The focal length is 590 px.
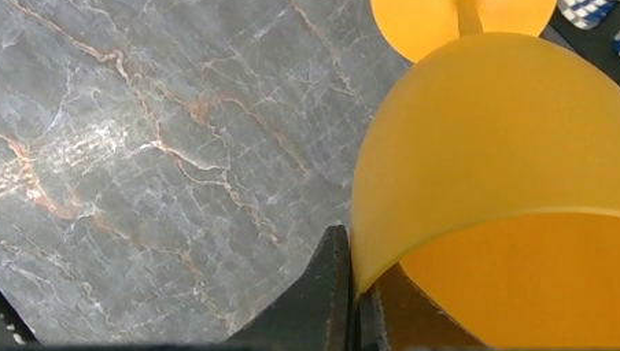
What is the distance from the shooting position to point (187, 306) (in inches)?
13.83

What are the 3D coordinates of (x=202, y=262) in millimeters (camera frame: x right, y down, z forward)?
(-60, 49, 342)

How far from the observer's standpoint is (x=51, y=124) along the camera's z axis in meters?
0.30

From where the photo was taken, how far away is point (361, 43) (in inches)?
12.11

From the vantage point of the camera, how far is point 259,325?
8.7 cm

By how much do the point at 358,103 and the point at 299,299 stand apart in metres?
0.23

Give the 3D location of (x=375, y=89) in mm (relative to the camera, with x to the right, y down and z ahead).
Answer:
(36, -47, 320)

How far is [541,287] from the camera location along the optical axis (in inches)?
5.65

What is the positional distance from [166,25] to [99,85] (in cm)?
4.4

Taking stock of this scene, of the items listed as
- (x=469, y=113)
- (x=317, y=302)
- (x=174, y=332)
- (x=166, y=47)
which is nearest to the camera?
(x=317, y=302)

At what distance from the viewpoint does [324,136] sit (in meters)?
0.33

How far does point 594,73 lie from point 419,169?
0.05m

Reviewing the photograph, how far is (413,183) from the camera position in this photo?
110mm

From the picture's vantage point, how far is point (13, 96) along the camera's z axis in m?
0.29

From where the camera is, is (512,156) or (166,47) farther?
(166,47)

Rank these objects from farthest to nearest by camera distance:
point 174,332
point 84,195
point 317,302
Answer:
point 174,332
point 84,195
point 317,302

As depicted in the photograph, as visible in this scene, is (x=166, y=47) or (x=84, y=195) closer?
(x=166, y=47)

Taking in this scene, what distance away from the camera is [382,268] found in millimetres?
102

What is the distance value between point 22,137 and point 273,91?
0.12 metres

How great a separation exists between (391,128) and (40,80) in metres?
0.22

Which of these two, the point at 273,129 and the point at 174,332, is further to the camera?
the point at 174,332

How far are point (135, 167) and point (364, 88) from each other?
0.13 metres

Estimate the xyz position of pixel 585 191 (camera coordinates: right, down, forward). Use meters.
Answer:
(0.045, 0.003, 0.093)
